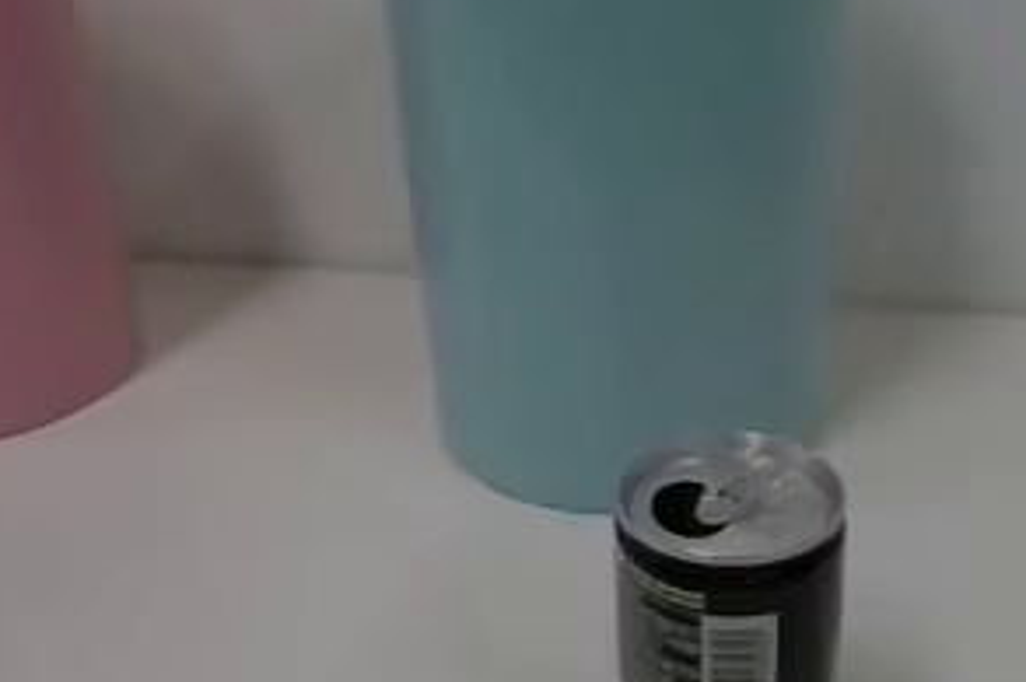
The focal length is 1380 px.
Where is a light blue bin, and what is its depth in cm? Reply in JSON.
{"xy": [621, 92], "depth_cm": 41.3}
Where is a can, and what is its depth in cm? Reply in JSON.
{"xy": [726, 582], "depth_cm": 29.6}
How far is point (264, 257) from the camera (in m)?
0.73
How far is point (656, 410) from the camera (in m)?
0.47
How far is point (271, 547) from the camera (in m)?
0.49
